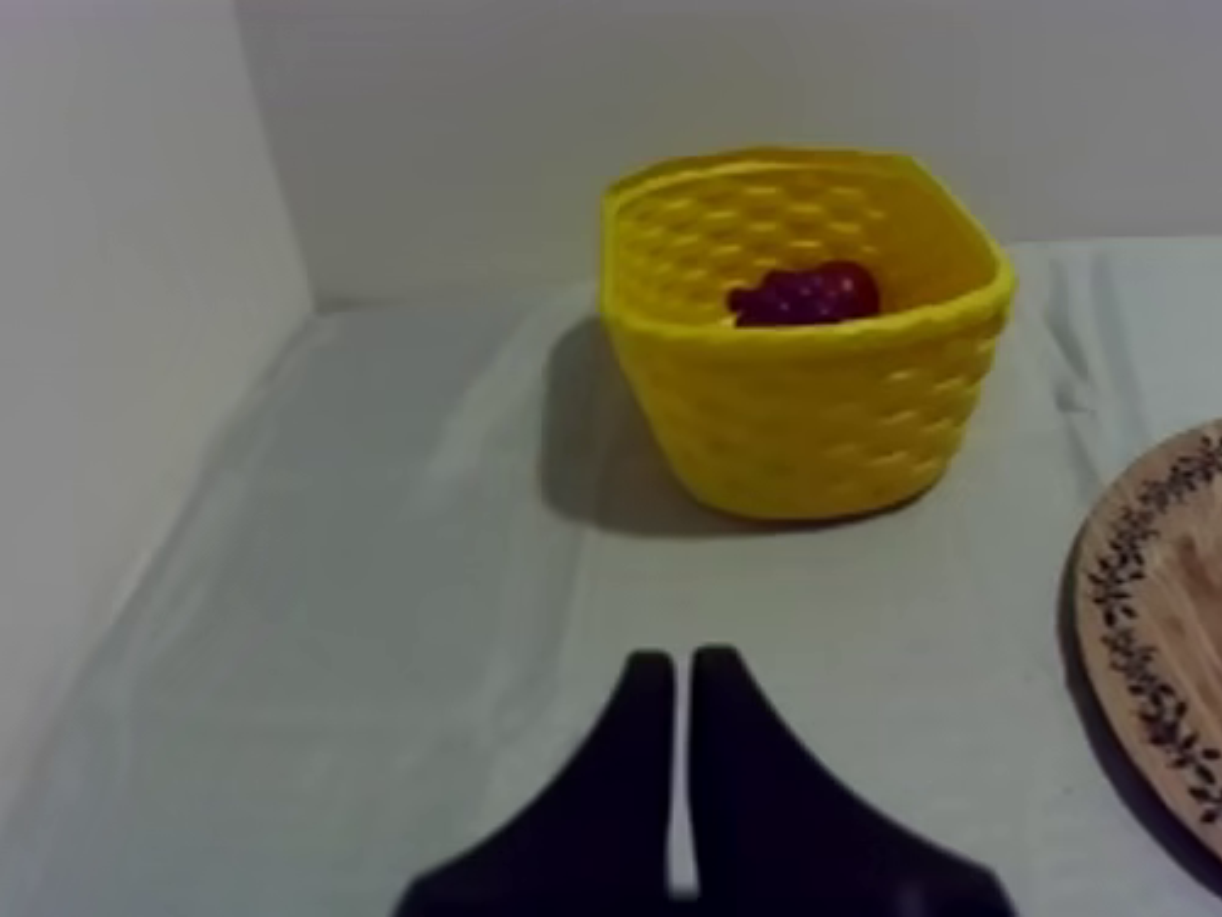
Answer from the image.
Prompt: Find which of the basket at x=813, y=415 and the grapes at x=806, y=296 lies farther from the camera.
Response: The grapes.

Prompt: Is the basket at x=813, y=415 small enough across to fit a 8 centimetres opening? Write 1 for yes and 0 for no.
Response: 0

